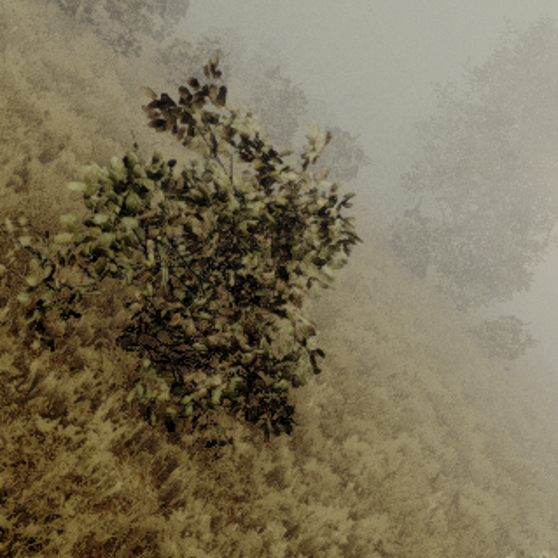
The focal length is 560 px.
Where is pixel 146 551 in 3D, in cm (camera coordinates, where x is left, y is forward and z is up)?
(85, 367, -178)

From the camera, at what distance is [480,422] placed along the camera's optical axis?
512 inches

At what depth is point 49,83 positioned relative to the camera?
10018 mm

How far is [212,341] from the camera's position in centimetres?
481

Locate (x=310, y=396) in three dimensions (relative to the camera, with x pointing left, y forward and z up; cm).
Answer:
(-48, 790, -168)

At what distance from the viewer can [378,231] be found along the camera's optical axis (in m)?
27.4

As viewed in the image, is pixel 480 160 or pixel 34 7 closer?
pixel 34 7

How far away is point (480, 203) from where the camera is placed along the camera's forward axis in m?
26.5

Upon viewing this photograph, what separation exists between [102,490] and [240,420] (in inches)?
57.0

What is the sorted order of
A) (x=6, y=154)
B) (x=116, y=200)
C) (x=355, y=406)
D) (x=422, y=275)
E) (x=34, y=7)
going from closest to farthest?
(x=116, y=200) < (x=6, y=154) < (x=355, y=406) < (x=34, y=7) < (x=422, y=275)

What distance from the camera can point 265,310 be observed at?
4123mm

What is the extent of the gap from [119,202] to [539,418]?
21.3 metres

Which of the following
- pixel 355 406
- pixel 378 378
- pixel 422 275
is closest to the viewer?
pixel 355 406

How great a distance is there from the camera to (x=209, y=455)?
5006mm

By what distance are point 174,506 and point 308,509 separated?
1.50 metres

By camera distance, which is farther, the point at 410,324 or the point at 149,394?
the point at 410,324

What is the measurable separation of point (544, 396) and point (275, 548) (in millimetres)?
26529

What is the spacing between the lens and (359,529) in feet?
19.2

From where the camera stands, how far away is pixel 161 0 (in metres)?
16.1

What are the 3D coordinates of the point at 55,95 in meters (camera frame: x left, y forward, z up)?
(3.69, 9.91, 3.06)

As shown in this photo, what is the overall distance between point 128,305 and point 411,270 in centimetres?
2188

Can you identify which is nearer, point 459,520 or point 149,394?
point 149,394

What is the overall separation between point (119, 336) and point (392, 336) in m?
8.68
